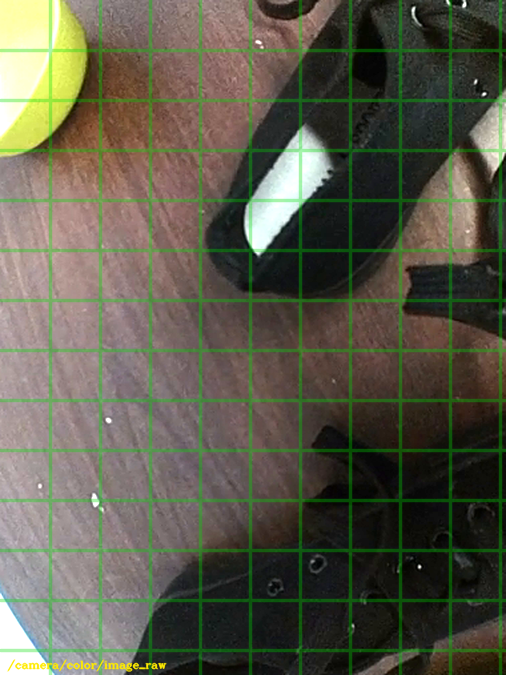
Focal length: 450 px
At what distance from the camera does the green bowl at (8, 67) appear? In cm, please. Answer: Somewhere near 22.2cm.
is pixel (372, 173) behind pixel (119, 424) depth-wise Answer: no
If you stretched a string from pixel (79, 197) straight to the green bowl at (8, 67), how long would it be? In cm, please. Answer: approx 11.4cm
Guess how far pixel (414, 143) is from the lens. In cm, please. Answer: Close to 12.5cm.
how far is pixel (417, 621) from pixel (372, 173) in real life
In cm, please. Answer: About 15.1cm apart.
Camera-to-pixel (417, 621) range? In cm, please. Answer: About 12.9cm from the camera.
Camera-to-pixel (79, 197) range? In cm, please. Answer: Somewhere near 22.8cm.
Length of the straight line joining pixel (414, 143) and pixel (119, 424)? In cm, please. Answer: Just about 19.5cm.
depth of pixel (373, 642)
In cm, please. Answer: The camera is 13.5cm from pixel (373, 642).
